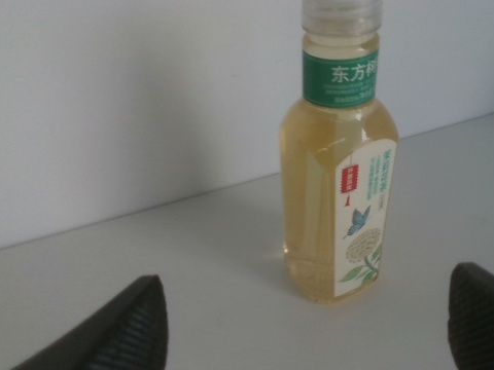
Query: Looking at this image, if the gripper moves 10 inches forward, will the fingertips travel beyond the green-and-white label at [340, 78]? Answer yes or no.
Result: yes
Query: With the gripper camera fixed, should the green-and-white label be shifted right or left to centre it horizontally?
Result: left
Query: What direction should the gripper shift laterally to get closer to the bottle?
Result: right
